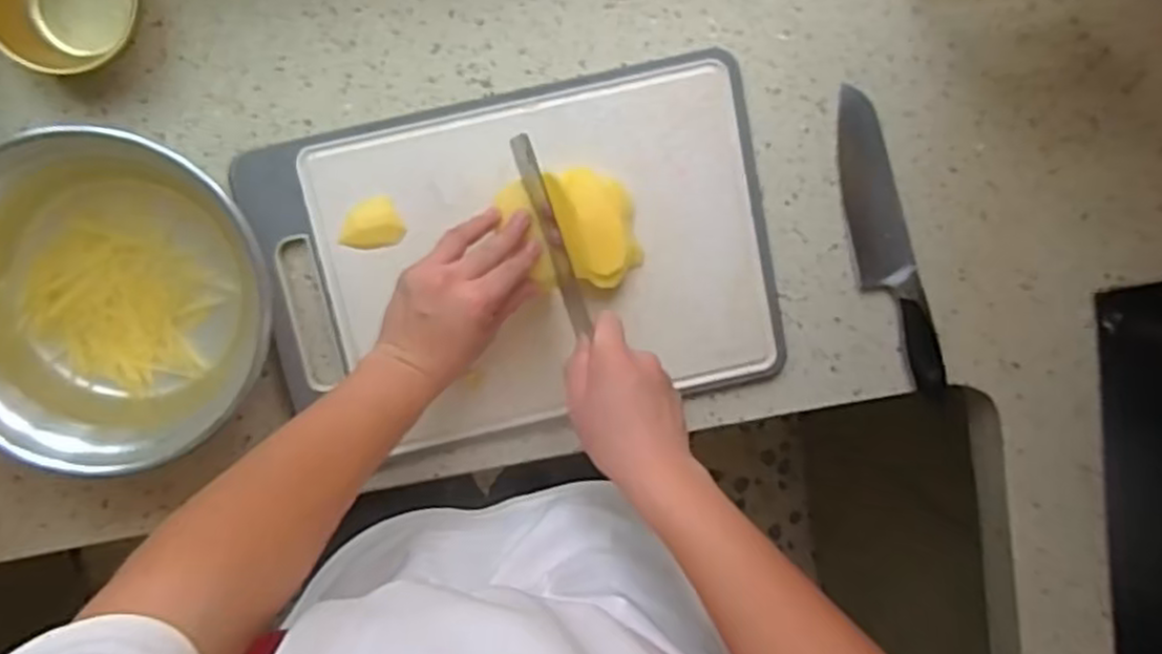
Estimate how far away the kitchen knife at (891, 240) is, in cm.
68.3
